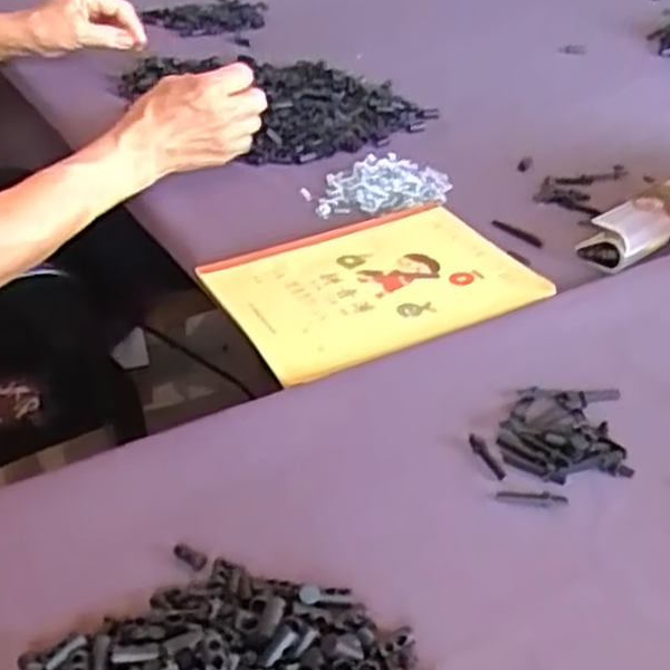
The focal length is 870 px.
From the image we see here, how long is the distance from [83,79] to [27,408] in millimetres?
364

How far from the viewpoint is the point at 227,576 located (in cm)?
39.3

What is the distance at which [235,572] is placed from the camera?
39.5 cm

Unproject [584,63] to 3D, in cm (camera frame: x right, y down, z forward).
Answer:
(30.1, -32.7, 106.2)

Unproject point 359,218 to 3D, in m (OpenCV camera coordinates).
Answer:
(0.020, -0.096, 0.722)

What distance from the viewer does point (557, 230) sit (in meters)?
0.72

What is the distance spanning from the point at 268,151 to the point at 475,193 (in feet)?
0.62

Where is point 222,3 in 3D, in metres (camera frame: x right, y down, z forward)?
(-0.144, -0.425, 1.146)

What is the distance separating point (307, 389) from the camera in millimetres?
507

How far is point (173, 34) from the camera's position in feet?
3.50

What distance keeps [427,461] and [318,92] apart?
21.60 inches

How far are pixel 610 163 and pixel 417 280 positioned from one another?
0.30 meters

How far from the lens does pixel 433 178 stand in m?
0.77

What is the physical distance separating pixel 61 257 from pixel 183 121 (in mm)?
145

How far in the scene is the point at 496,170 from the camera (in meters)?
0.82

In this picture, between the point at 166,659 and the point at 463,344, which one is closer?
the point at 166,659

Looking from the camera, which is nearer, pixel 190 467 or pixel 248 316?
pixel 190 467

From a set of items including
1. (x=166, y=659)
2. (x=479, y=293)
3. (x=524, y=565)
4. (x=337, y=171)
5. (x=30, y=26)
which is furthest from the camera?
(x=30, y=26)

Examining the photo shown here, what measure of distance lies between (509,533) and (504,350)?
0.15 metres

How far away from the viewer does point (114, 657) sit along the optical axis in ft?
1.12

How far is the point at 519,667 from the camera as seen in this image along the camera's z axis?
0.37m

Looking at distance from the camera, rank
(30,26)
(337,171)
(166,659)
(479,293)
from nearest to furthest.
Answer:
(166,659) < (479,293) < (337,171) < (30,26)

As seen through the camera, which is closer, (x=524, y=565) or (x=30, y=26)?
(x=524, y=565)
